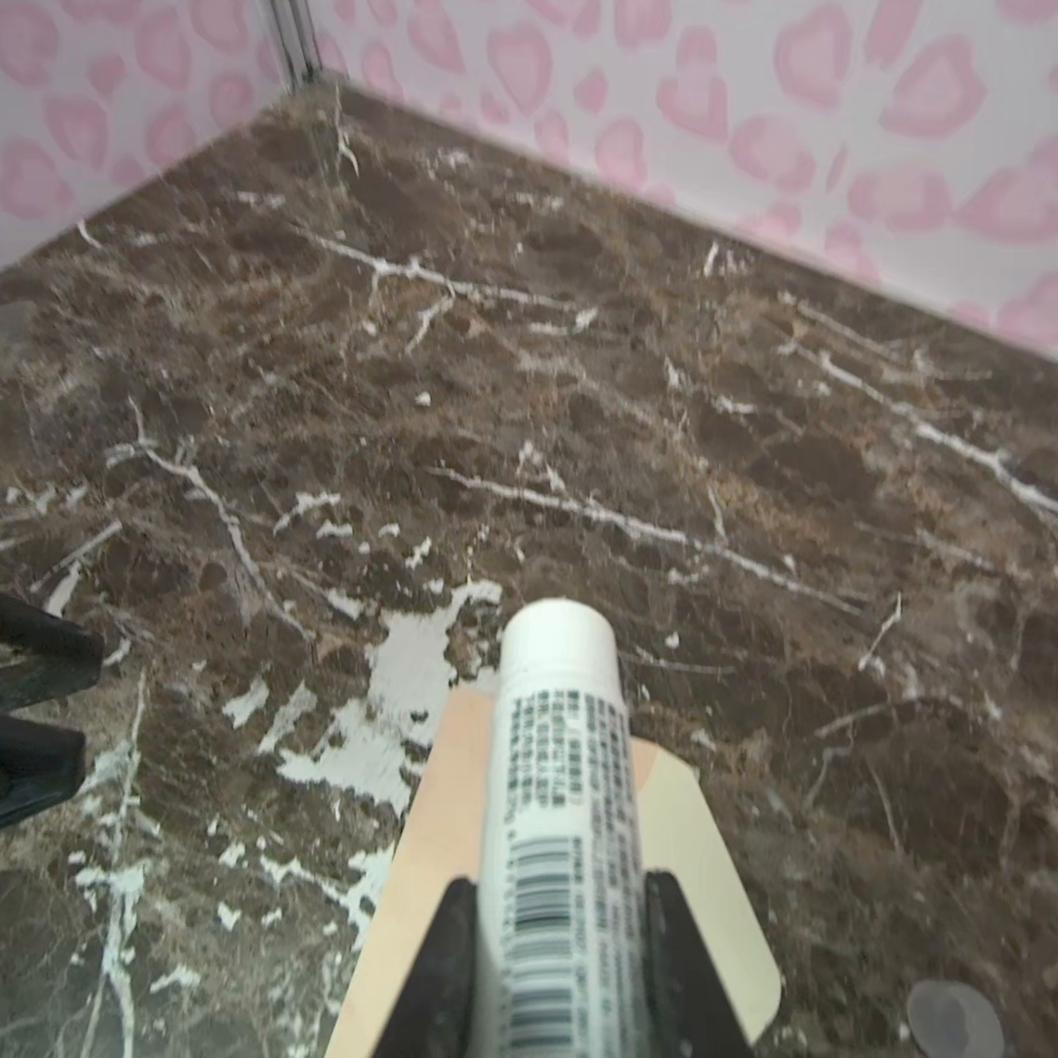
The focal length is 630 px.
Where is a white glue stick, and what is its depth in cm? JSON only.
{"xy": [561, 881], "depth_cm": 8.1}
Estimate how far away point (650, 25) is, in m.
0.510
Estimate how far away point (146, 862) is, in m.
0.289
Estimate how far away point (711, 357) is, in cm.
46.9
